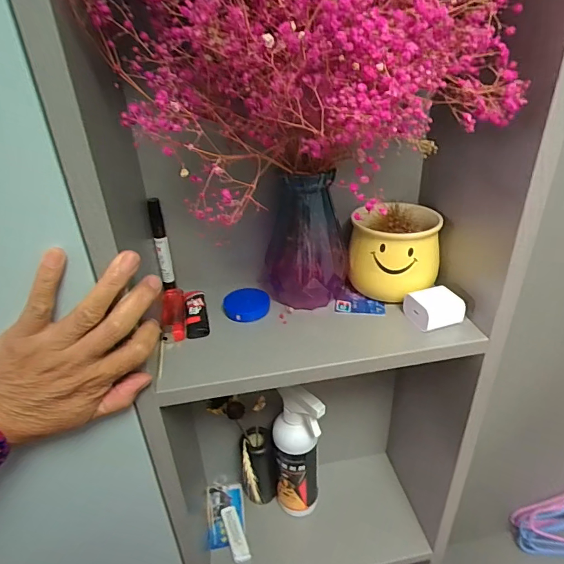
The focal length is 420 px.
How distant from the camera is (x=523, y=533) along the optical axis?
3.356 ft

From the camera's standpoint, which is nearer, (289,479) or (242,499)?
(289,479)

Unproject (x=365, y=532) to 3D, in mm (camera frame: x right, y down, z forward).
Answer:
(156, 467, 776)

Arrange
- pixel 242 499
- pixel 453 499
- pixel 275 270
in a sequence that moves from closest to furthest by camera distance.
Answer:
pixel 275 270, pixel 453 499, pixel 242 499

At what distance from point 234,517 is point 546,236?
0.939 metres

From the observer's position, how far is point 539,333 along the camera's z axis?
1.079 meters

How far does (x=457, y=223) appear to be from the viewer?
43.4 centimetres

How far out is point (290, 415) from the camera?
1.830 feet

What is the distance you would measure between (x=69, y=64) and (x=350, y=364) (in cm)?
30.9

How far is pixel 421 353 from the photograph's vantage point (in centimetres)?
39.7

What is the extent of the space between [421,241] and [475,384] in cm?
15.9

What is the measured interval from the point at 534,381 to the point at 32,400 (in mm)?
1185

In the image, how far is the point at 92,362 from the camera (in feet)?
0.980

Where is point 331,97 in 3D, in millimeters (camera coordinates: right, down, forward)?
(30, -112, 254)

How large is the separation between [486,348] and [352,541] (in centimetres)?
55.0

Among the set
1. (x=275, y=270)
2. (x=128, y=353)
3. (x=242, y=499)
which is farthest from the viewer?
(x=242, y=499)

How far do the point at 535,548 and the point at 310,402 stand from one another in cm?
94.8

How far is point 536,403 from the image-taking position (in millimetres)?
1106

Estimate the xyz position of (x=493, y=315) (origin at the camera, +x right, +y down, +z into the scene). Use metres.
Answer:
(0.197, 0.032, 0.388)

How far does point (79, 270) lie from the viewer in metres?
0.301

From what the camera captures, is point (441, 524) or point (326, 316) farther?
point (441, 524)

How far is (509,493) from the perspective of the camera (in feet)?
3.664

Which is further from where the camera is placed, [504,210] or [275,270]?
[275,270]
